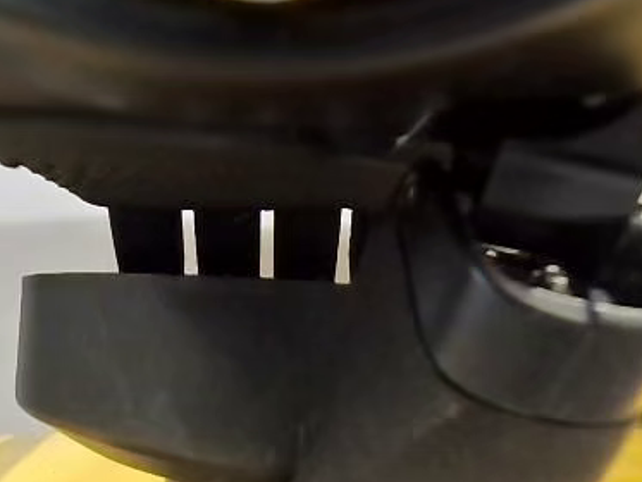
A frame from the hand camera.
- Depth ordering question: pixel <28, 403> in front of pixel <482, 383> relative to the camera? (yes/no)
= no
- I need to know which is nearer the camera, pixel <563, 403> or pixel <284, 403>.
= pixel <563, 403>
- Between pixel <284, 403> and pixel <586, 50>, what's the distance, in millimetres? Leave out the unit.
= 61
